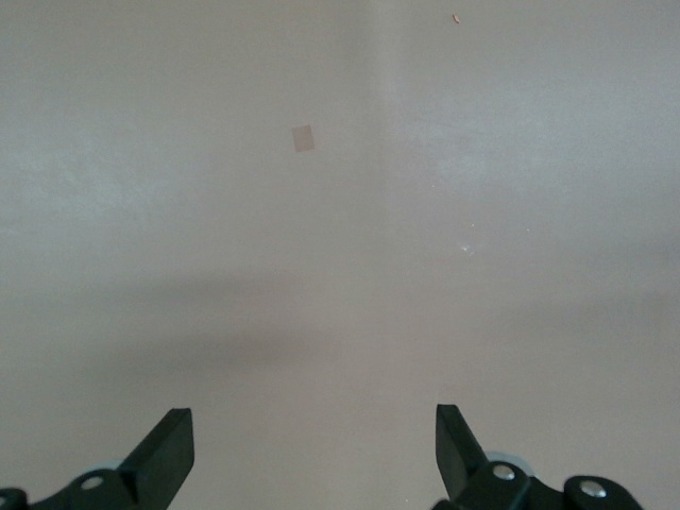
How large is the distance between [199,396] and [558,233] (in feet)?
1.69

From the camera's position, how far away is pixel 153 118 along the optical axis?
1.641 feet

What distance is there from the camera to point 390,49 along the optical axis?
48.9 centimetres

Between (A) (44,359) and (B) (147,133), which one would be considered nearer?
(B) (147,133)

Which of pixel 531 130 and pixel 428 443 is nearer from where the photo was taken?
pixel 531 130

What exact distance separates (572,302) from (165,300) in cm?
52.9

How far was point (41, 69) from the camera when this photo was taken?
1.612ft

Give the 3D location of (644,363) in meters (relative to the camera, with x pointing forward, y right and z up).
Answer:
(0.544, 0.402, -0.139)

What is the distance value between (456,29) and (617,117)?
226 millimetres

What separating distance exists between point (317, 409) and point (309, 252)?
0.700ft

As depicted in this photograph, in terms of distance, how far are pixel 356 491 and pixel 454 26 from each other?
0.62 metres

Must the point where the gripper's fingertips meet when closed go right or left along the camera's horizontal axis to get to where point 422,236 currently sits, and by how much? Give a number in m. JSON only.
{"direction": "right", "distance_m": 0.110}

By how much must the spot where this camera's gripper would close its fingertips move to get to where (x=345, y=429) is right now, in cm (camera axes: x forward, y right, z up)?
(39.3, 1.4, -16.9)

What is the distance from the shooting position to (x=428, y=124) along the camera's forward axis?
1.645 ft

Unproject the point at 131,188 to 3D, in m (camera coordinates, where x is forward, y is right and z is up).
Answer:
(0.512, -0.265, 0.089)

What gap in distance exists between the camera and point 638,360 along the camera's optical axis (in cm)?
54.3

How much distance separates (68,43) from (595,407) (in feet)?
2.67

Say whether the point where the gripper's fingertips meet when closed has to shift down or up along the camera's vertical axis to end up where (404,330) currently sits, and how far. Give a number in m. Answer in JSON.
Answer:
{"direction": "down", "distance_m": 0.031}

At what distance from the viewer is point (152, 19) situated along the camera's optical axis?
48.4 centimetres

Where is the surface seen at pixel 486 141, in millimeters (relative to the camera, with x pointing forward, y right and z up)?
(504, 175, 145)

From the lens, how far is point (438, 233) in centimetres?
52.0

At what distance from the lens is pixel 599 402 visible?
1.810ft

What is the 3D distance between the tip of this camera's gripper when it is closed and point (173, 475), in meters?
0.06

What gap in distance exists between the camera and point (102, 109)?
0.50 meters
